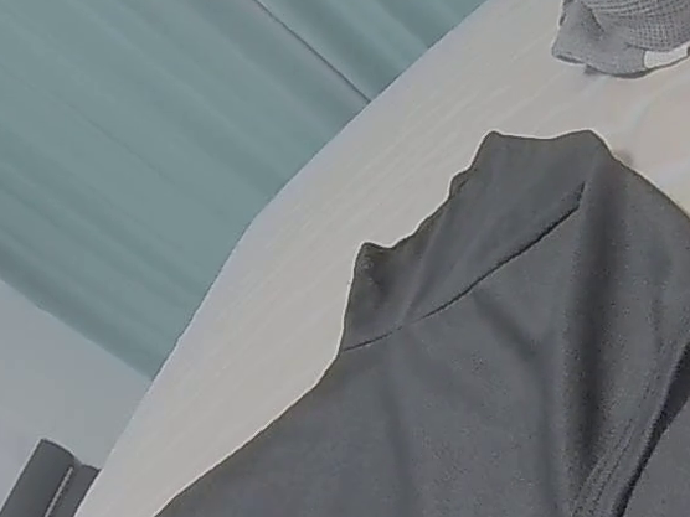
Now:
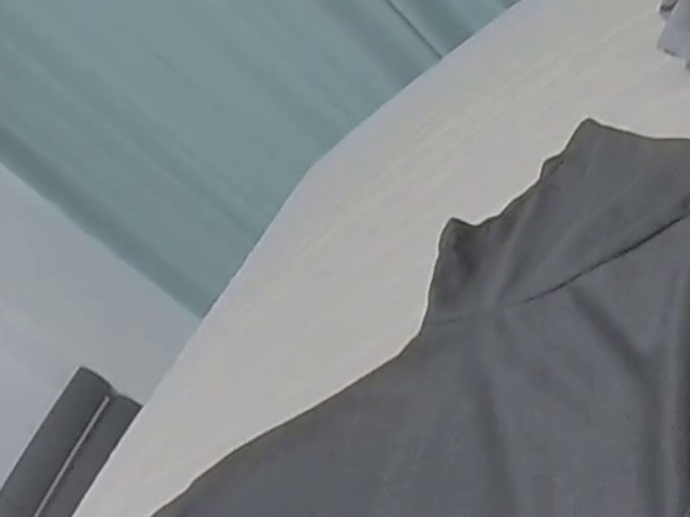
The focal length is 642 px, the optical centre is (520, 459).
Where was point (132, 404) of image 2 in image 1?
[91, 471]
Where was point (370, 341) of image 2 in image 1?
[296, 374]
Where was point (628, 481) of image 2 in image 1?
[524, 470]
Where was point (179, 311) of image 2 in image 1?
[134, 377]
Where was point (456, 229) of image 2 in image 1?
[369, 254]
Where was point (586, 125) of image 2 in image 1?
[490, 138]
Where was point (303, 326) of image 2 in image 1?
[239, 371]
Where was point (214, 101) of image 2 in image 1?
[154, 163]
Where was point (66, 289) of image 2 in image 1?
[22, 363]
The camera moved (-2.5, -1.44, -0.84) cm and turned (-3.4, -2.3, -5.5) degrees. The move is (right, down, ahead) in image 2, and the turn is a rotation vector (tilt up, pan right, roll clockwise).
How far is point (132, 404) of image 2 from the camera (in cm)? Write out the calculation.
Match in image 1: (91, 471)
Lens distortion: too large to triangulate
Depth by eye ≈ 224.9 cm
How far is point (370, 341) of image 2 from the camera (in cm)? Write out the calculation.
Match in image 1: (296, 374)
Lens distortion: too large to triangulate
Depth by eye ≈ 43.9 cm
